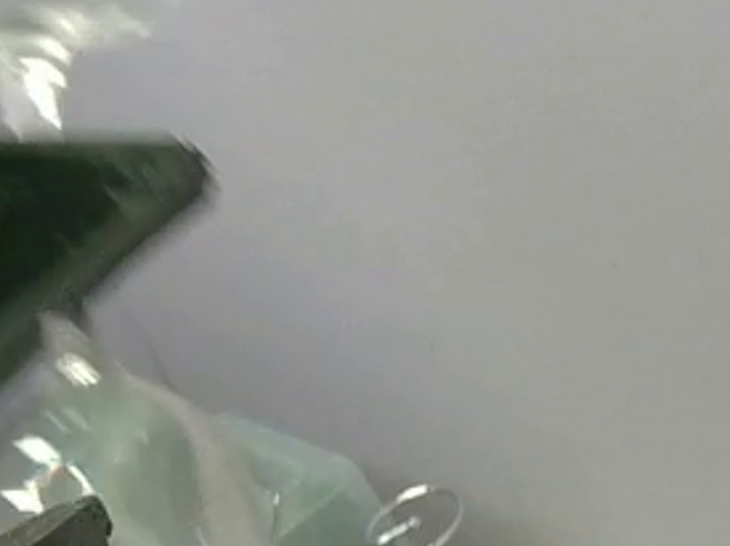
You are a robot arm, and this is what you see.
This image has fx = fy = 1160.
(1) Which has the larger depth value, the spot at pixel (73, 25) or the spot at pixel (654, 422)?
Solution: spot at pixel (654, 422)
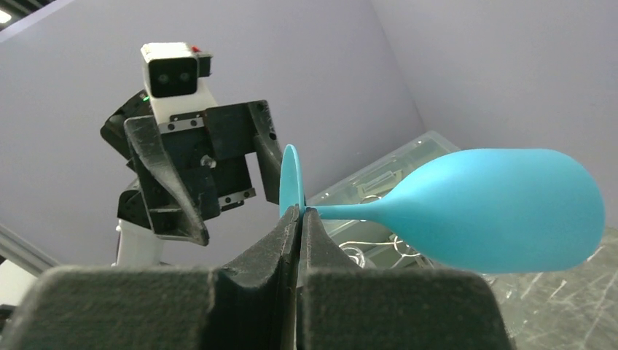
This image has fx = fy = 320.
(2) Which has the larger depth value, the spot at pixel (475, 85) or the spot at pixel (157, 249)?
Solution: spot at pixel (475, 85)
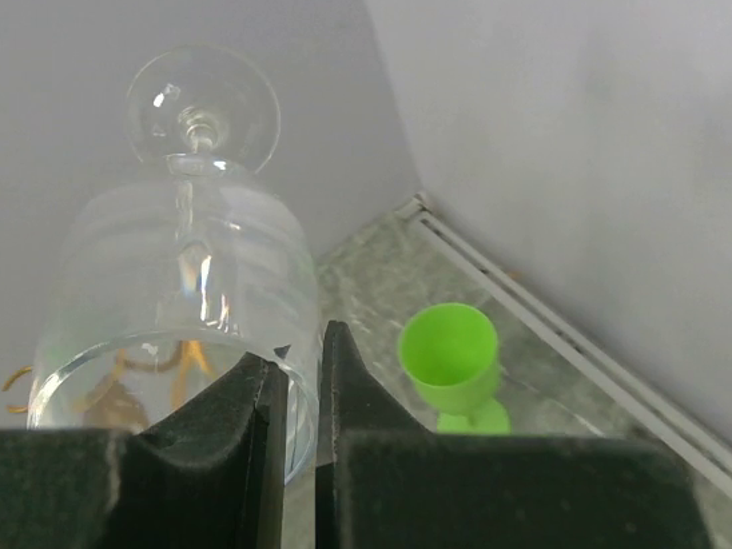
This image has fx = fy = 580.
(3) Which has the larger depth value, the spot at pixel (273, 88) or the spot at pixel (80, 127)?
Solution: spot at pixel (273, 88)
